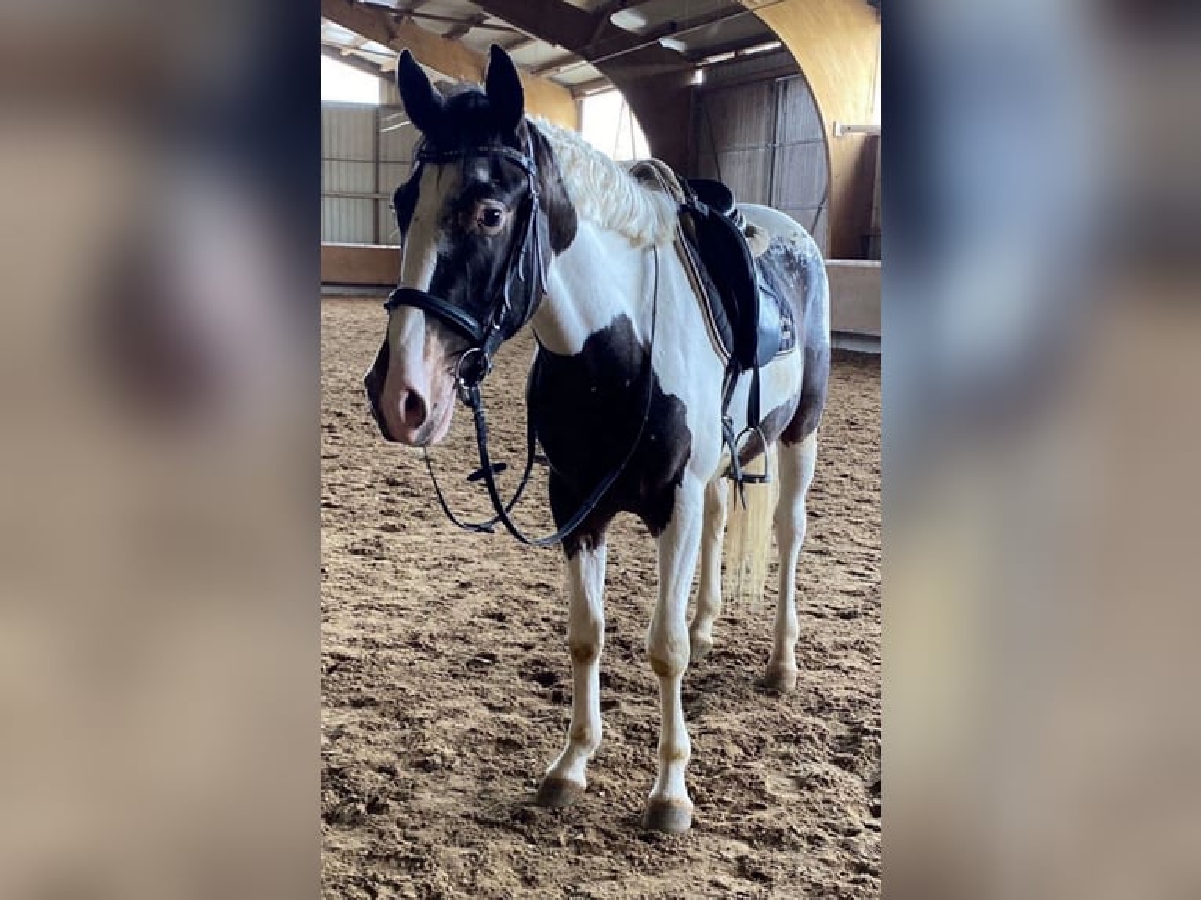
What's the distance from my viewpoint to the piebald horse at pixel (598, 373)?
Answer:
Around 2822mm
